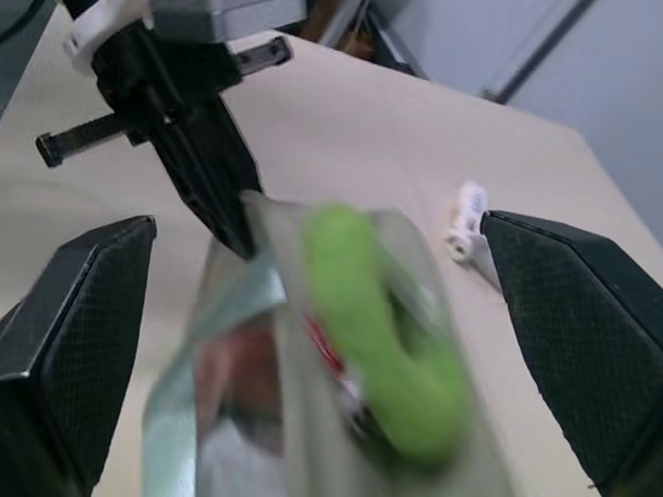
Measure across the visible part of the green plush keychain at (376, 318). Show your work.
Actual span ≈ 8.2 cm
Edge pixels: (314, 212), (454, 451)
Span in the image = sqrt((454 - 314)^2 + (451 - 212)^2) = 277 px
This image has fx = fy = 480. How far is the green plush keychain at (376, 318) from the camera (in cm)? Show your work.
Distance from the camera = focal length * actual span / span in the image = 480 * 8.2 / 277 = 14.2 cm
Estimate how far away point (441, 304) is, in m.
0.173
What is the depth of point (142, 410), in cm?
26.0
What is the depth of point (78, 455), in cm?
6.4
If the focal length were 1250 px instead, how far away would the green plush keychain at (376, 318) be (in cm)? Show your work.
Distance from the camera = focal length * actual span / span in the image = 1250 * 8.2 / 277 = 37.0 cm
